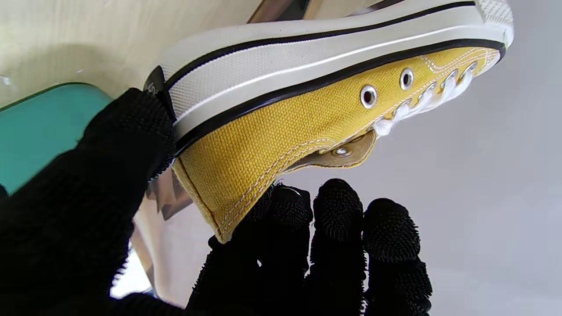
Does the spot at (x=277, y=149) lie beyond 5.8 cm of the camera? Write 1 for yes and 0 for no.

1

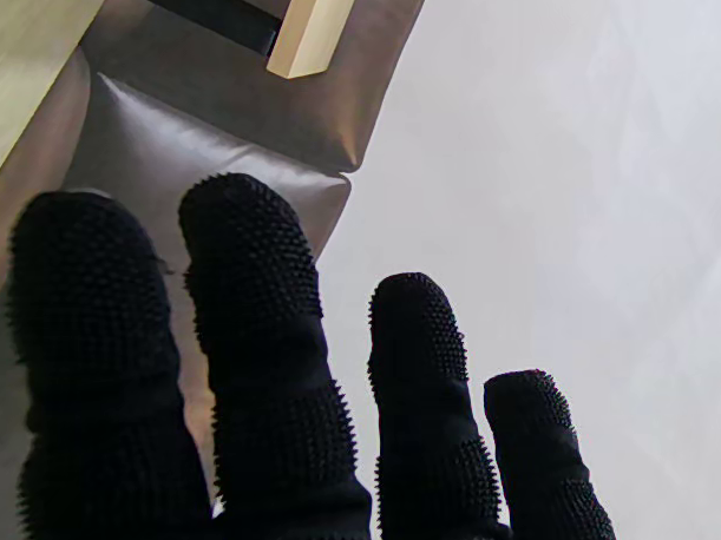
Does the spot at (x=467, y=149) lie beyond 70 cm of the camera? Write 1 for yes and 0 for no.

0

